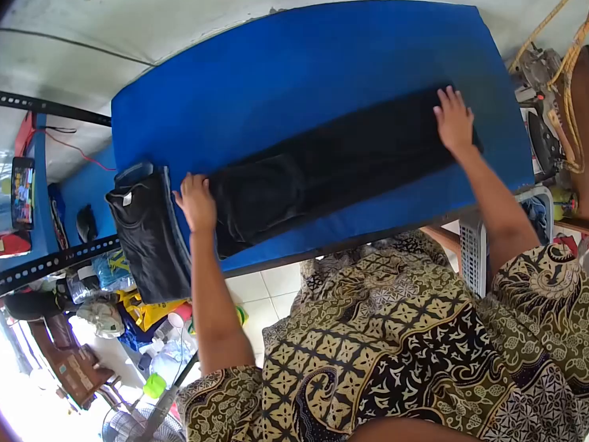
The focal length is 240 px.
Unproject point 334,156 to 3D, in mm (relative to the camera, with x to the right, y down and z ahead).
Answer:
(74, -122, 446)

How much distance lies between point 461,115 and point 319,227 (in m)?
0.399

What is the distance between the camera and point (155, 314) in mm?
1287

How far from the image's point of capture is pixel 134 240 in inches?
20.70

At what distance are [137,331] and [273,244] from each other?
58.42 inches

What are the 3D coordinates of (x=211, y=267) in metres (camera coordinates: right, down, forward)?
(-0.149, 0.083, 0.413)

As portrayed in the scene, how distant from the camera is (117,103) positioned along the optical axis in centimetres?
54.1

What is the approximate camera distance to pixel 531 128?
1.422ft

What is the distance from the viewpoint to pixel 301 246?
53.9 cm

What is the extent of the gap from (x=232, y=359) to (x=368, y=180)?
400 millimetres

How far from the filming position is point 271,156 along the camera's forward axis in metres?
0.479

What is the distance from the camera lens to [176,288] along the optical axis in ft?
1.830

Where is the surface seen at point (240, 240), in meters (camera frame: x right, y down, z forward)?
(-0.117, 0.042, 0.516)

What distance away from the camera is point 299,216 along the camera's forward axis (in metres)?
0.494

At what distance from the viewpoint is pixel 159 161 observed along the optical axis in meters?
0.550

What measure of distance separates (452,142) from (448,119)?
2.18 inches

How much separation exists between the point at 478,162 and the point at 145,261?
0.788 metres

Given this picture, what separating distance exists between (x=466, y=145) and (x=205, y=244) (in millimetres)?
541
